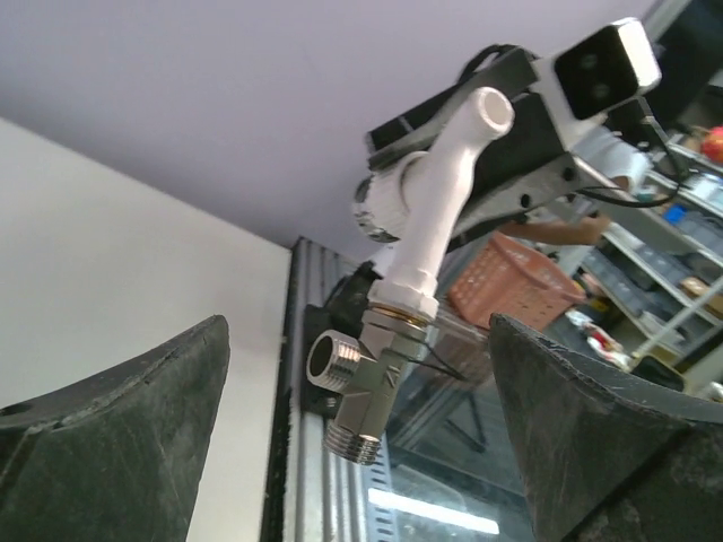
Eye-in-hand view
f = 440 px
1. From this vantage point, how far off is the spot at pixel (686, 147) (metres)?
Roughly 4.241 m.
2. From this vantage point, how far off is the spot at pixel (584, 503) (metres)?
Roughly 0.086 m.
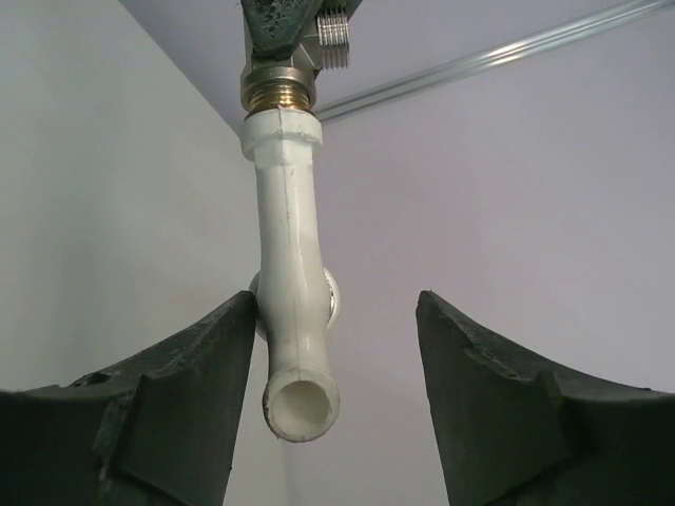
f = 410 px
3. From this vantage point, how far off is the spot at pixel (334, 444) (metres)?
Roughly 0.717 m.
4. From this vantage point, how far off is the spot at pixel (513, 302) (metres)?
Roughly 0.707 m.
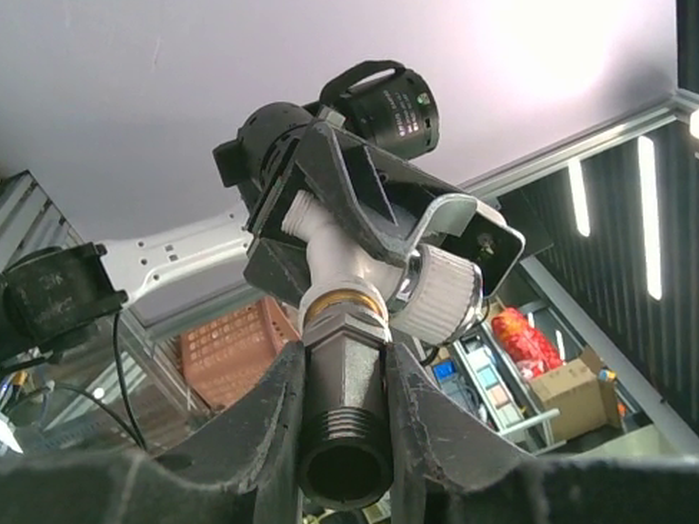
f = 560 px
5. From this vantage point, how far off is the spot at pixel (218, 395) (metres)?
Roughly 0.965 m.
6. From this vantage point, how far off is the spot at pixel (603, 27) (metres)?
Roughly 0.781 m.
